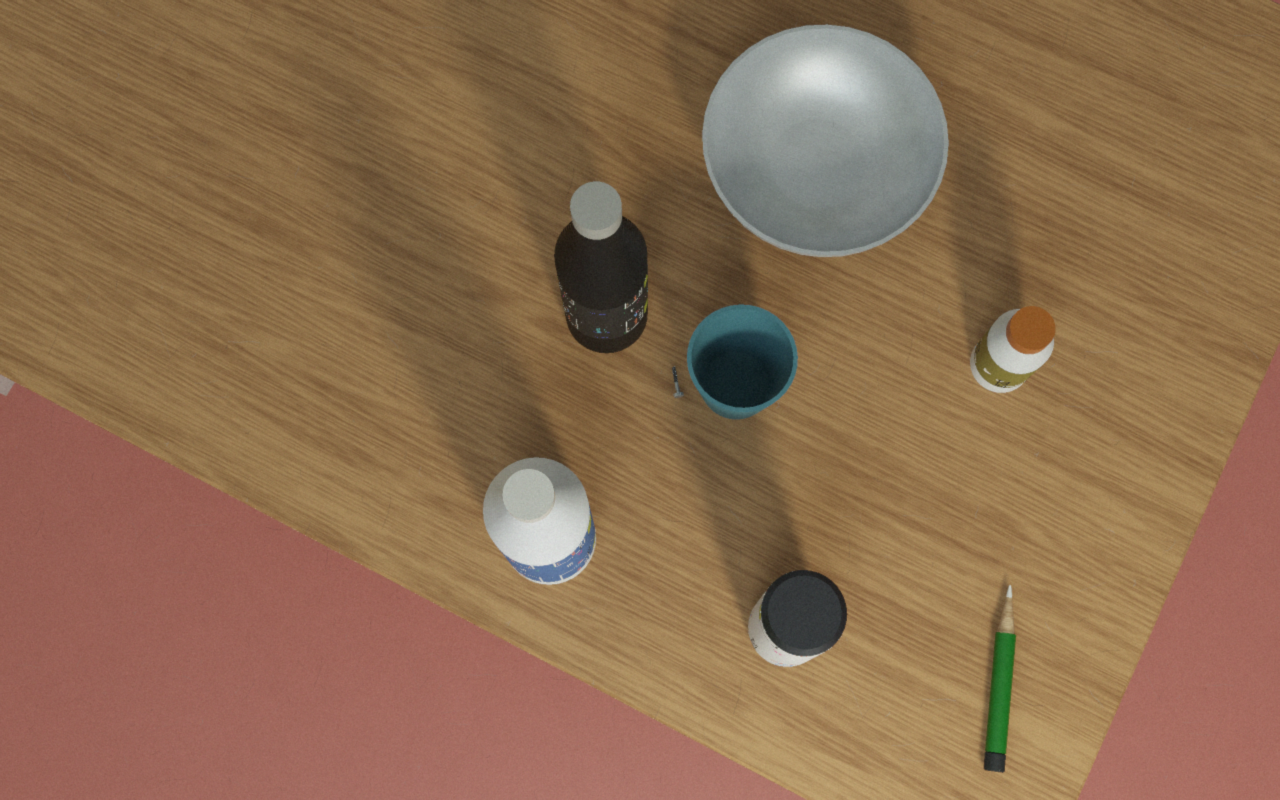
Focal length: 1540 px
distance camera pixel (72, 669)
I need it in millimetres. The camera is 1713 mm from pixel (72, 669).
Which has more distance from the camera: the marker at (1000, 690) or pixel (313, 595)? I'd go with pixel (313, 595).
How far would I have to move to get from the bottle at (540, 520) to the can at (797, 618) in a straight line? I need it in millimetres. It's about 171 mm.
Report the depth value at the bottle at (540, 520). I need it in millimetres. The depth is 906 mm.
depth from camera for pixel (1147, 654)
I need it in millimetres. I'd say 1709 mm.
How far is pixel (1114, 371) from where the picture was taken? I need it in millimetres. 1112 mm from the camera.
